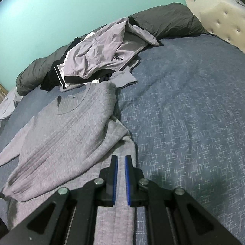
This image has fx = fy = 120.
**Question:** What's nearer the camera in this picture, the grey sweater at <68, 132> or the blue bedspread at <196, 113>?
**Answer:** the blue bedspread

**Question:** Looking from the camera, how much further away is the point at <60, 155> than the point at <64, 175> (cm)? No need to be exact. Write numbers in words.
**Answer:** four centimetres

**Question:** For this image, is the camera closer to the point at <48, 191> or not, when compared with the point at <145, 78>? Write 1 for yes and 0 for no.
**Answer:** 1

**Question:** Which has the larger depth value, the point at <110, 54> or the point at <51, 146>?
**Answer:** the point at <110, 54>

